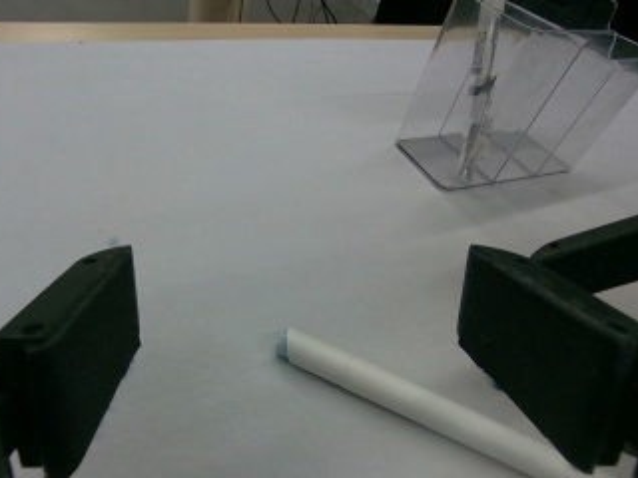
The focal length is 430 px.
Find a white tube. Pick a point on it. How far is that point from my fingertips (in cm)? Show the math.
Where the fingertips would meet: pixel (301, 268), depth ≈ 11.4 cm
White tube: pixel (363, 379), depth ≈ 16.4 cm
Ahead = object depth − fingertip depth = 16.4 − 11.4 = 5.0 cm
Right of the fingertips ≈ 2.8 cm
Down from the fingertips ≈ 4.6 cm
Total distance = √(ahead² + right² + down²) = √(5.0² + 2.8² + 4.6²) = 7.3 cm
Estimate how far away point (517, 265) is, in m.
0.084
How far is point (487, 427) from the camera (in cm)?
15.7
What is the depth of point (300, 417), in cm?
15.8
